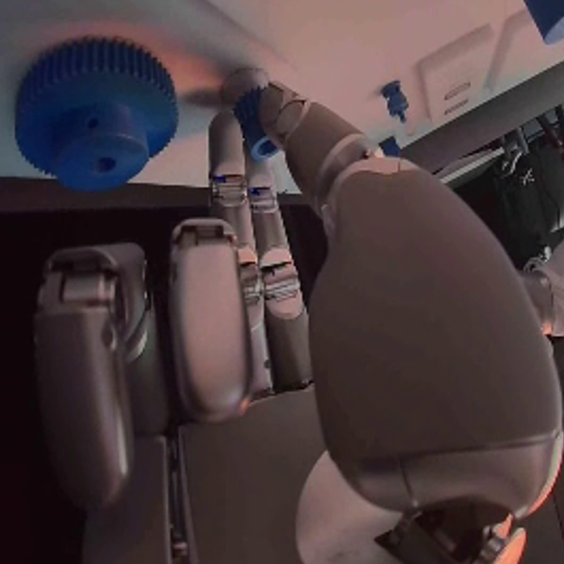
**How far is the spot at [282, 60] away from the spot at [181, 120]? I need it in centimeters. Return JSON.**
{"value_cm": 5.3}

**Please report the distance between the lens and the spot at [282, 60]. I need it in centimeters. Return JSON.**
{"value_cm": 10.5}

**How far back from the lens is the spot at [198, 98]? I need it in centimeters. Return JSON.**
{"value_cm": 11.4}

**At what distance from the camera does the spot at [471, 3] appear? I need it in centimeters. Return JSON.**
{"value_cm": 9.1}

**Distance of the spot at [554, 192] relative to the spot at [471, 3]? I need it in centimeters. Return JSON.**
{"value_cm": 154.0}

